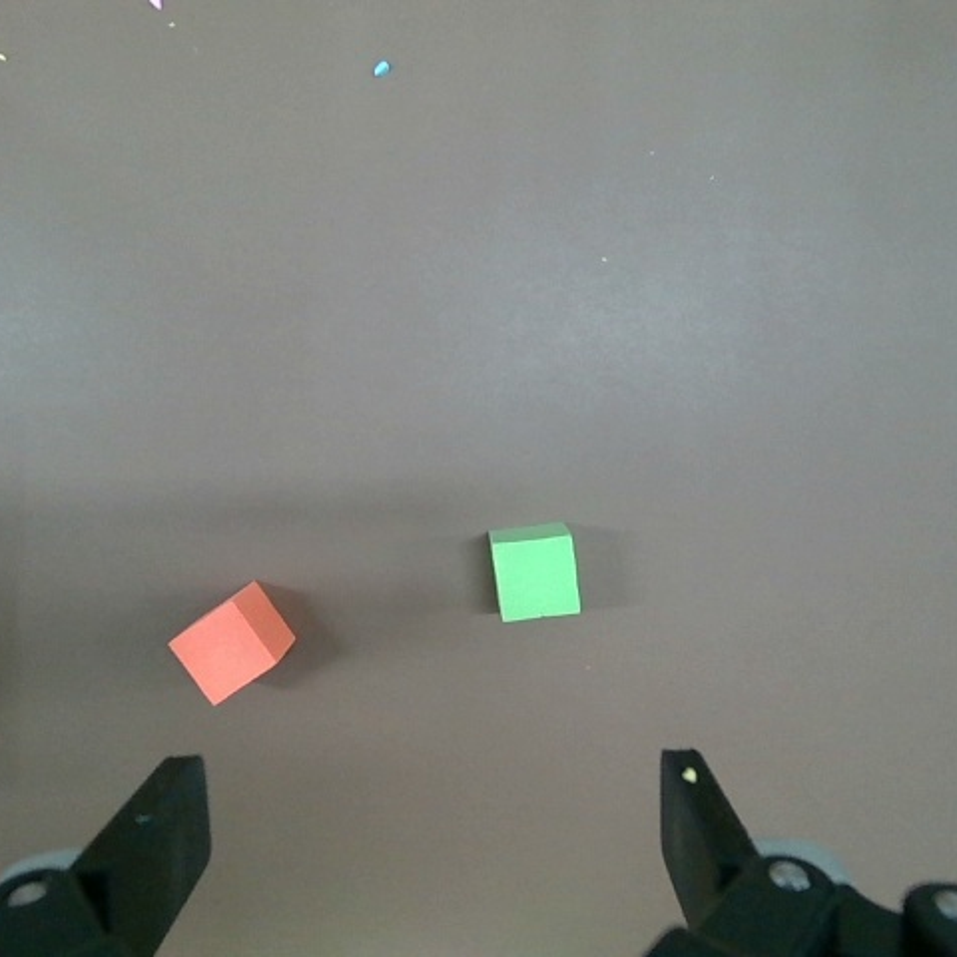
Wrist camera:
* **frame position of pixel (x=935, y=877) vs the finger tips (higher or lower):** Lower.
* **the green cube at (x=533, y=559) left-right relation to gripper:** Right.
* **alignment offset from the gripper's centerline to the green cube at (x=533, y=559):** Right: 48 mm, down: 43 mm.
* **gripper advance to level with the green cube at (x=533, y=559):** 396 mm.
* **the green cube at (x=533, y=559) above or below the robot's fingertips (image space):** Above.
